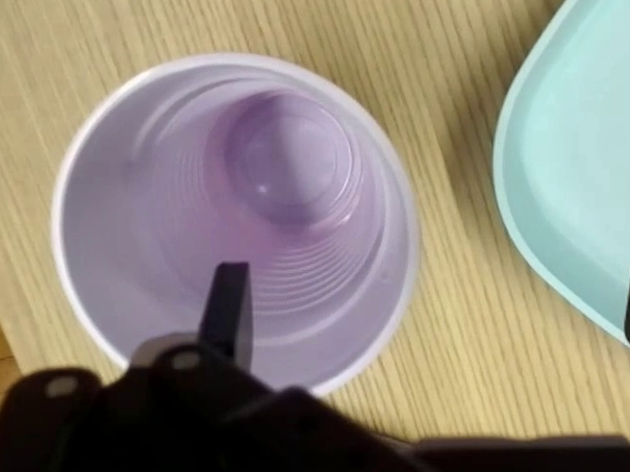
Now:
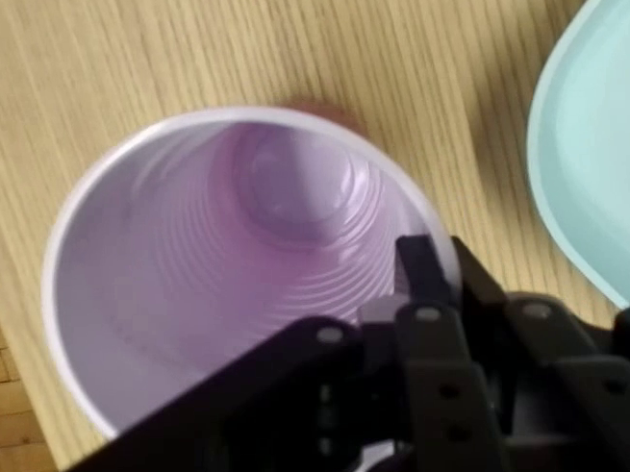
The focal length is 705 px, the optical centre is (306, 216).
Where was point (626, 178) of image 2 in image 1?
[592, 197]
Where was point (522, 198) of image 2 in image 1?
[497, 223]
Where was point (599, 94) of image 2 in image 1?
[561, 122]
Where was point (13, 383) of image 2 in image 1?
hidden
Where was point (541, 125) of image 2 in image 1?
[507, 154]
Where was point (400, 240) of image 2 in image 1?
moved
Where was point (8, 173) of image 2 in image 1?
[21, 223]
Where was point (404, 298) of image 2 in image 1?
on the gripper
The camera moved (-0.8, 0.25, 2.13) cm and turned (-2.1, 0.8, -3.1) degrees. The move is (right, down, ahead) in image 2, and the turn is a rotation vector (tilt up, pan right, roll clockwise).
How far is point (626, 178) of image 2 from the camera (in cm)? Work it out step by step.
Match in image 1: (592, 197)
Lens distortion: small
Without the rotation = (592, 197) rotated by (2.1, -0.8, 3.1) degrees = (582, 186)
Disparity in x = 582 − 626 = -44 px
Pixels from centre = 582 − 306 = 276 px
Depth = (focal length × move right − pixels from centre × move ahead) ÷ disparity = (705 × (-0.8) − 276 × 2.13) ÷ (-44) = (-564 − 587.88) ÷ (-44) = -1151.88 ÷ (-44) = 26.2 cm
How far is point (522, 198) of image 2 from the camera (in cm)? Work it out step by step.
Match in image 1: (497, 223)
Lens distortion: small
Without the rotation = (497, 223) rotated by (2.1, -0.8, 3.1) degrees = (487, 207)
Disparity in x = 487 − 522 = -35 px
Pixels from centre = 487 − 306 = 181 px
Depth = (focal length × move right − pixels from centre × move ahead) ÷ disparity = (705 × (-0.8) − 181 × 2.13) ÷ (-35) = (-564 − 385.53) ÷ (-35) = -949.53 ÷ (-35) = 27.1 cm
